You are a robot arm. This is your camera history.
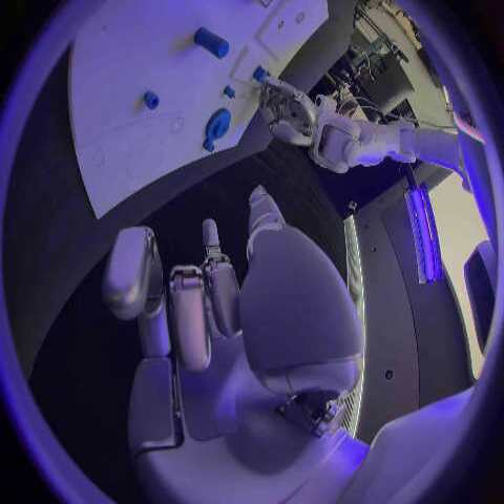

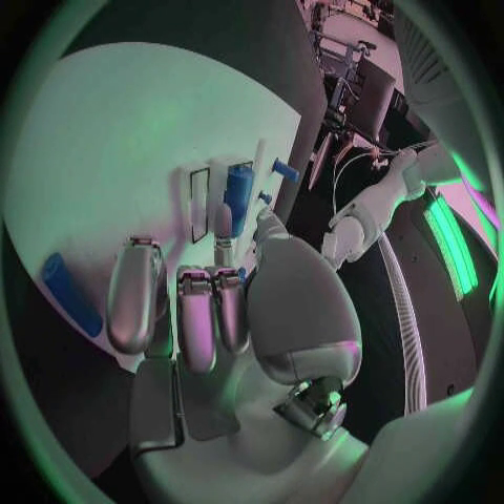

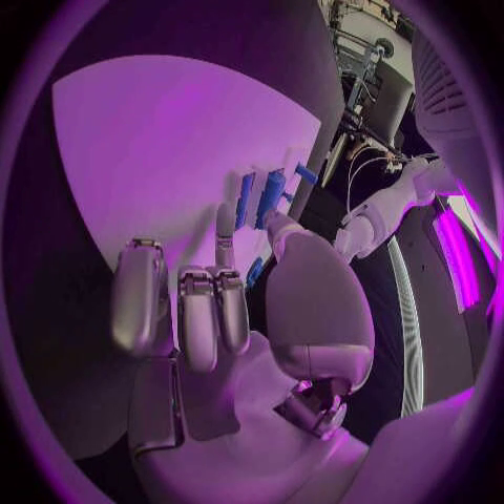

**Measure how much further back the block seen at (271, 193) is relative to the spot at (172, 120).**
92 mm

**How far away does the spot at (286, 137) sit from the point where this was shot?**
169 mm

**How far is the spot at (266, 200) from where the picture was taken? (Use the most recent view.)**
158 mm

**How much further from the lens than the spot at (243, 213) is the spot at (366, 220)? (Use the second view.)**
136 mm

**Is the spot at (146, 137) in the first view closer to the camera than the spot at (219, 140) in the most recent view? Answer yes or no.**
no

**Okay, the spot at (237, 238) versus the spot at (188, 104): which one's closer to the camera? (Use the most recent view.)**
the spot at (188, 104)

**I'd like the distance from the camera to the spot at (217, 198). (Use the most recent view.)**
124 mm

